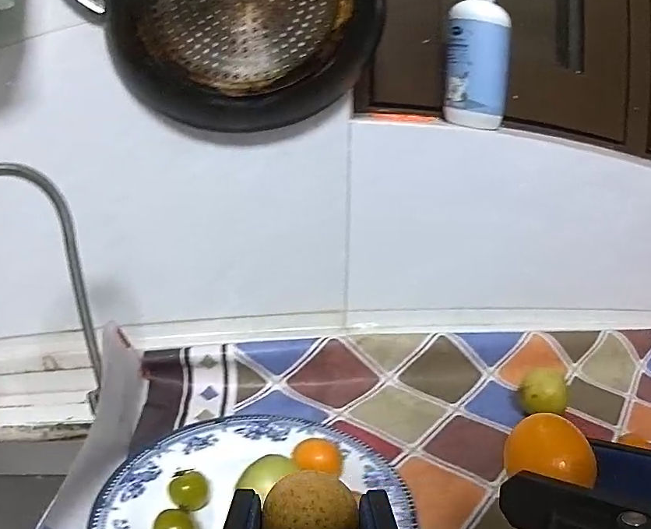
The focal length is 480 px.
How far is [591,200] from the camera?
46.3cm

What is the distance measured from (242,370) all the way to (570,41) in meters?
0.53

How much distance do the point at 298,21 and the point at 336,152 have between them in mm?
124

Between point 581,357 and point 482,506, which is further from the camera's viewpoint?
point 581,357

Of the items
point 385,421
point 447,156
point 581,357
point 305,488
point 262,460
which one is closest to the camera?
point 305,488

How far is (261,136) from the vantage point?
1.324ft

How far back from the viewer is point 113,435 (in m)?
0.33

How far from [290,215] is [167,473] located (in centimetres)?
24.2

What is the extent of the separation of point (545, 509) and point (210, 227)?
0.36 metres

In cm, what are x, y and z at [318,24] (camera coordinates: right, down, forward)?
(-0.3, -18.8, 33.9)

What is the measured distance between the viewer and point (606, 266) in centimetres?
49.1

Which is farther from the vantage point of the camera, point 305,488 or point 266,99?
point 266,99

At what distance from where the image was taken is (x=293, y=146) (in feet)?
1.35

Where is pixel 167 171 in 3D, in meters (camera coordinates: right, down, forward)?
(-0.135, -0.086, 0.400)

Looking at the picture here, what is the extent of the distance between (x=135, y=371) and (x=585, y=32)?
0.62 metres

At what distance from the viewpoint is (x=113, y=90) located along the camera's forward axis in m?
0.37

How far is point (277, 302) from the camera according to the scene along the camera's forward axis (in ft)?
1.49

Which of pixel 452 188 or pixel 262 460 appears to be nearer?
pixel 262 460

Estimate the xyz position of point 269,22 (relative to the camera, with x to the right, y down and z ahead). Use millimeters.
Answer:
(-39, -188, 334)

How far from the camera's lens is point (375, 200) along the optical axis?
436mm

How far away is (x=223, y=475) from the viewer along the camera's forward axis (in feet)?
1.04

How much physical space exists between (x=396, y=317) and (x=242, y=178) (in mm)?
202

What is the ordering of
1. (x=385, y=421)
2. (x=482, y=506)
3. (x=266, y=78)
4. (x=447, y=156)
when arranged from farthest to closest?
(x=447, y=156) → (x=385, y=421) → (x=266, y=78) → (x=482, y=506)
